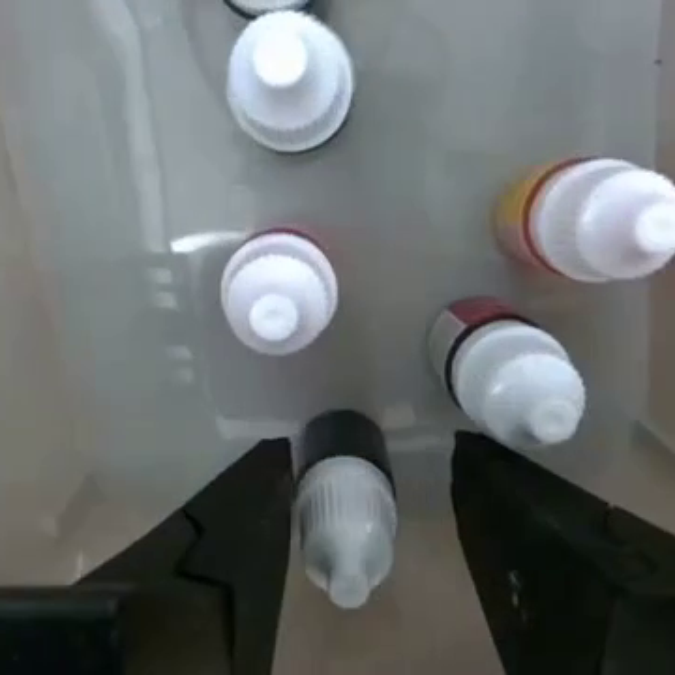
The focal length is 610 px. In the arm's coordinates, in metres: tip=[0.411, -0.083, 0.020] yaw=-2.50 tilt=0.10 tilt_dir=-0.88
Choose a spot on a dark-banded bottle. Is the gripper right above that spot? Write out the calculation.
Dark-banded bottle: pixel (344, 507)
Where the gripper would land: (366, 447)
Offset right in the picture ≈ -0.005 m
Offset up in the picture ≈ -0.005 m
Picture right, in the arm's axes = (cos(yaw), sin(yaw)) = (cos(-2.50), sin(-2.50)) = (-0.801, -0.598)
Picture up, in the arm's axes = (-sin(yaw), cos(yaw)) = (0.598, -0.801)
Move = offset right × picture right + offset up × picture up = -0.005 × (-0.801, -0.598) + (-0.005) × (0.598, -0.801) = (0.001, 0.007) m
Target = tip + move = (0.411, -0.083) + (0.001, 0.007) = (0.412, -0.076) m
Distance to move = √(0.001² + 0.007²) = 0.007 m
Lined up (within 0.02 m)? 0.007 < 0.02, so yes
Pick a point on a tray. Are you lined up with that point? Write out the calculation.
Tray: pixel (83, 282)
Where the gripper would land: (366, 447)
Offset right in the picture ≈ -0.058 m
Offset up in the picture ≈ 0.027 m
Picture right, in the arm's axes = (cos(yaw), sin(yaw)) = (cos(-2.50), sin(-2.50)) = (-0.801, -0.598)
Picture up, in the arm's axes = (-sin(yaw), cos(yaw)) = (0.598, -0.801)
Move = offset right × picture right + offset up × picture up = -0.058 × (-0.801, -0.598) + 0.027 × (0.598, -0.801) = (0.063, 0.013) m
Target = tip + move = (0.411, -0.083) + (0.063, 0.013) = (0.474, -0.070) m
Distance to move = √(0.063² + 0.013²) = 0.064 m
Lined up (within 0.02 m)? 0.064 ≥ 0.02, so no
